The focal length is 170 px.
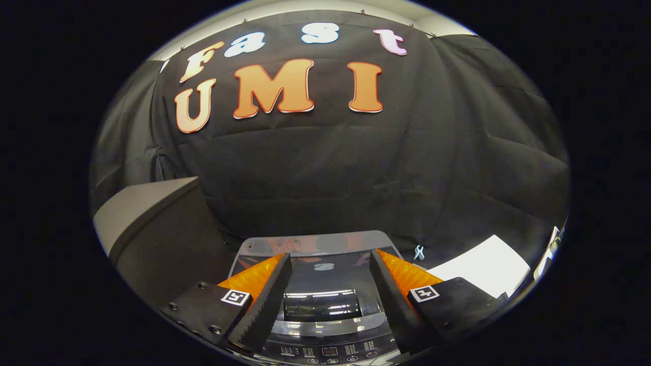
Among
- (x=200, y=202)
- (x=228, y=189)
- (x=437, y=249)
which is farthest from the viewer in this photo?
(x=437, y=249)

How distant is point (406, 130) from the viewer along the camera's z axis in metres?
0.72

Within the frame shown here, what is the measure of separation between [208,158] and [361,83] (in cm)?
89.4

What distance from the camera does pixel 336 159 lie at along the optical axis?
0.77 metres

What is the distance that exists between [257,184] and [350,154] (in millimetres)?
496

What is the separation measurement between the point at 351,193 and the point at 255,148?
54.8 centimetres

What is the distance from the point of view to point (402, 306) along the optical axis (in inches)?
2.45

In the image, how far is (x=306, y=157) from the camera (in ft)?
2.49

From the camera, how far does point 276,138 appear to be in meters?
0.70

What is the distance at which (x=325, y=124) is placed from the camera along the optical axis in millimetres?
694

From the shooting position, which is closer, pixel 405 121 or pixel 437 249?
pixel 405 121

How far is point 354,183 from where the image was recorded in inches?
32.81

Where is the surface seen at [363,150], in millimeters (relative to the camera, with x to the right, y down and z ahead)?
(160, -215, 759)

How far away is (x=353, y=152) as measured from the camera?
761mm

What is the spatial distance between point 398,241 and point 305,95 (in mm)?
1145

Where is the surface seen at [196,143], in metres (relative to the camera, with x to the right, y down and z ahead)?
(-0.741, -0.298, 0.666)

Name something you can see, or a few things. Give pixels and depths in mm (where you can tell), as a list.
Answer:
- small clip (419,252): 1004 mm
- dark cabinet (152,239)
- washing machine (325,351)
- lid (320,290)
- white sheet (488,267)

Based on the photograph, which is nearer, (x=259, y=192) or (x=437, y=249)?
(x=259, y=192)
